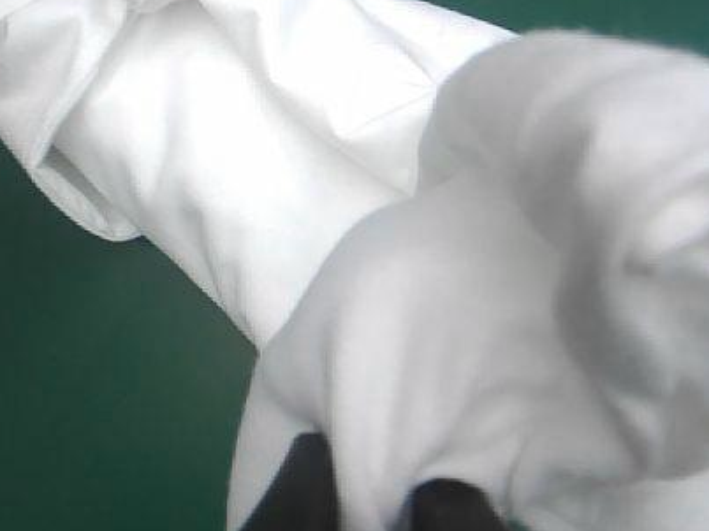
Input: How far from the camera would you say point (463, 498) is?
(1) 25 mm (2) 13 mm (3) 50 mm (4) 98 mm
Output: (4)
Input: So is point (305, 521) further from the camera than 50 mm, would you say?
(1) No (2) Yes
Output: (2)
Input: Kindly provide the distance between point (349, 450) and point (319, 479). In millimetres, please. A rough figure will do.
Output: 9 mm
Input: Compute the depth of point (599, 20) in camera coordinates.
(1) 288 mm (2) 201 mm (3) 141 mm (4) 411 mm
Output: (1)
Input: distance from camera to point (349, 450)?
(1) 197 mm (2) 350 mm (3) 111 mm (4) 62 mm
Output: (3)
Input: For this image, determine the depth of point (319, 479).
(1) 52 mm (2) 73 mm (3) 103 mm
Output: (3)
